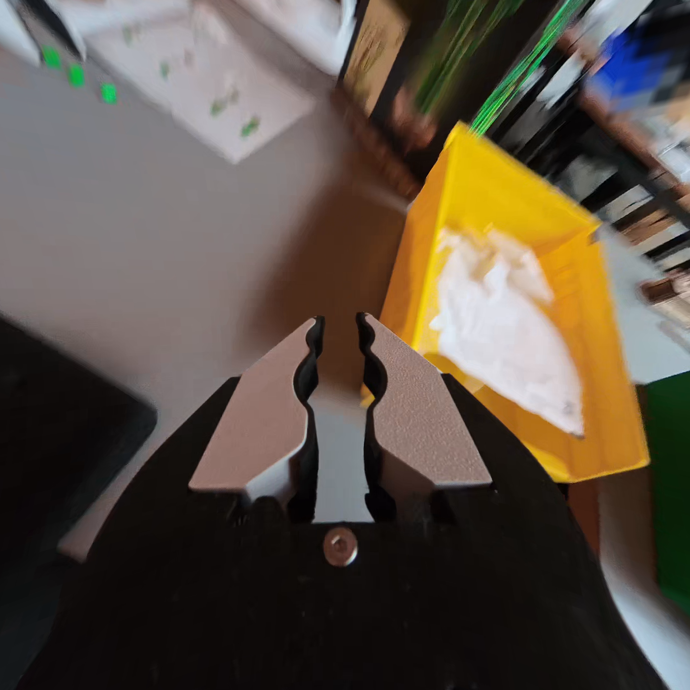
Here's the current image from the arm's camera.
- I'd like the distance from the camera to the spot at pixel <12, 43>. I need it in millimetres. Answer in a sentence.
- Seen from the camera, the spot at pixel <12, 43> lies at a depth of 170 mm.
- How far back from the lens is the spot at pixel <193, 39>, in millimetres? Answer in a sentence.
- In this image, the depth of the spot at pixel <193, 39> is roughly 345 mm.
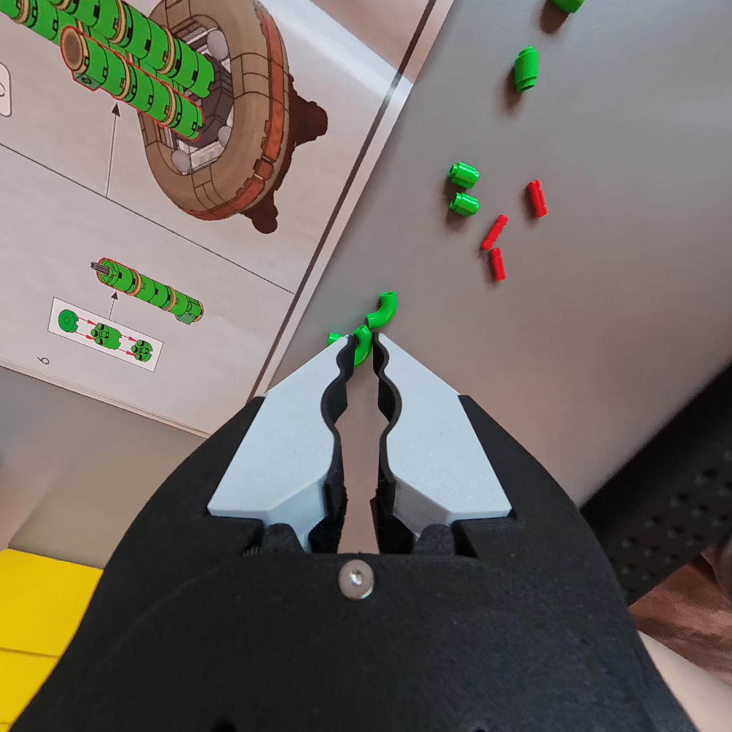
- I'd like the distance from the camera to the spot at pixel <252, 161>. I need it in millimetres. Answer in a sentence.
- Seen from the camera, the spot at pixel <252, 161> lies at a depth of 121 mm.
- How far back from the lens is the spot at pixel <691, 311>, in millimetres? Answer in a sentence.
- In this image, the depth of the spot at pixel <691, 311> is roughly 169 mm.
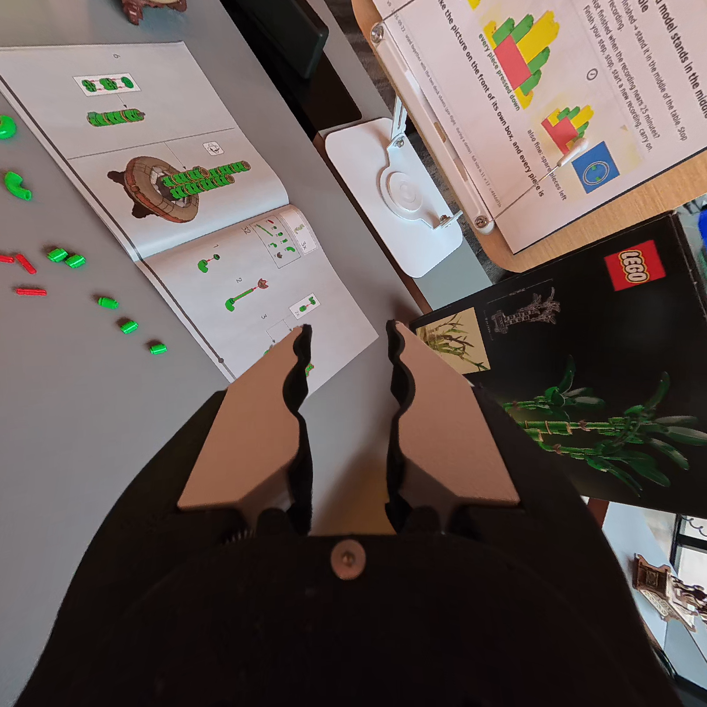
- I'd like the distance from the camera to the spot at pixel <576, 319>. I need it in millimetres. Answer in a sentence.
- Seen from the camera, the spot at pixel <576, 319> lies at a depth of 224 mm.
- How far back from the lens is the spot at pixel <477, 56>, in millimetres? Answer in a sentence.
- In this image, the depth of the spot at pixel <477, 56> is roughly 253 mm.
